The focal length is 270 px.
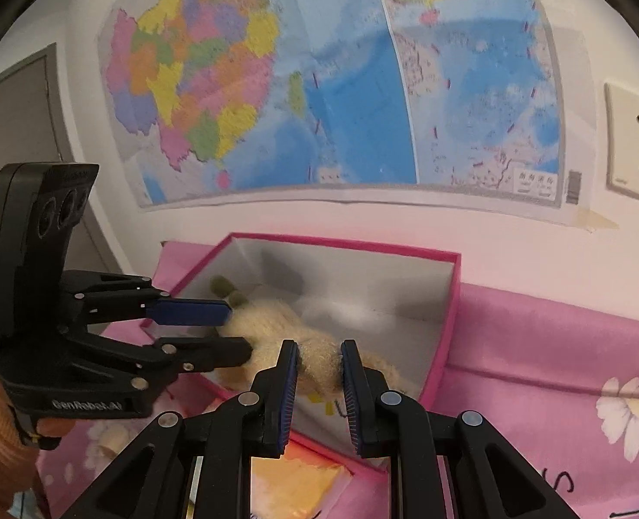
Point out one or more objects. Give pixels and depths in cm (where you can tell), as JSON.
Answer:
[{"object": "pink flowered cloth", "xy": [557, 365]}, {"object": "large map", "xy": [318, 83], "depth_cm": 21.2}, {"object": "plush", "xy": [314, 348]}]

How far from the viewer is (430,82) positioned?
0.163 metres

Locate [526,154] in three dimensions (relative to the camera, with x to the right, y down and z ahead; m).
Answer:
(0.159, -0.086, 0.149)

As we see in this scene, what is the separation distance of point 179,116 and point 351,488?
51.6 cm

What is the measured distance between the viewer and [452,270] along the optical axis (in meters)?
0.210

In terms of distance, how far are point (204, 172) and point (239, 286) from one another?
191 millimetres

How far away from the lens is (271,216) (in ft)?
1.164

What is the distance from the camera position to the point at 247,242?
0.340m

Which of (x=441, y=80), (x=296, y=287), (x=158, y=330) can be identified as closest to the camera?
(x=441, y=80)

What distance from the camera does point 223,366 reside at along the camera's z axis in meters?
0.134

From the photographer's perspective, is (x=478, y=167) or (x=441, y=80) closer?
(x=441, y=80)

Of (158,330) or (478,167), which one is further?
(158,330)

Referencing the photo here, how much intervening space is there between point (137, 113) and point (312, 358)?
604 millimetres

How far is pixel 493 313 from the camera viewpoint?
212 millimetres

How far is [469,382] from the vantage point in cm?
19.7

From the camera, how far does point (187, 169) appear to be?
0.404 metres

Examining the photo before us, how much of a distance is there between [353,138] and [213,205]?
0.926 feet

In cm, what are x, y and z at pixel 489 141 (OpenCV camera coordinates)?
(13.1, -9.6, 16.3)
